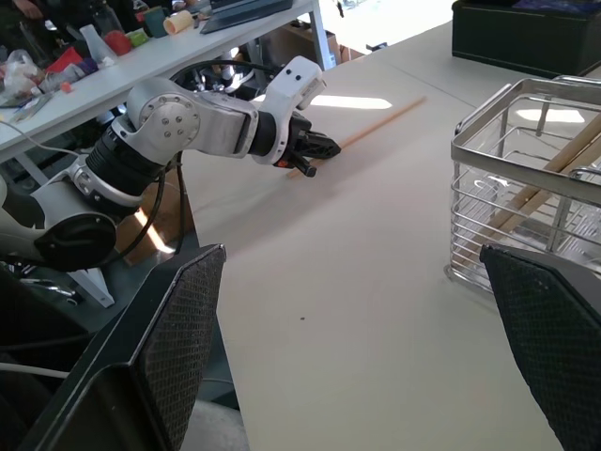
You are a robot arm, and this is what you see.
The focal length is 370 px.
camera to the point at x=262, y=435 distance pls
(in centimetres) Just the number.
25.8

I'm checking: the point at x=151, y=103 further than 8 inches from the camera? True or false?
True

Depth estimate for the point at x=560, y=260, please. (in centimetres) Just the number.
7.6

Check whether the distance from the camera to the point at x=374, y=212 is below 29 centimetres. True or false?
False

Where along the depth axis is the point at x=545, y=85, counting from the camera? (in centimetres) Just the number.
22.6

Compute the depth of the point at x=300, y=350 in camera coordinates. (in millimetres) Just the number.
298

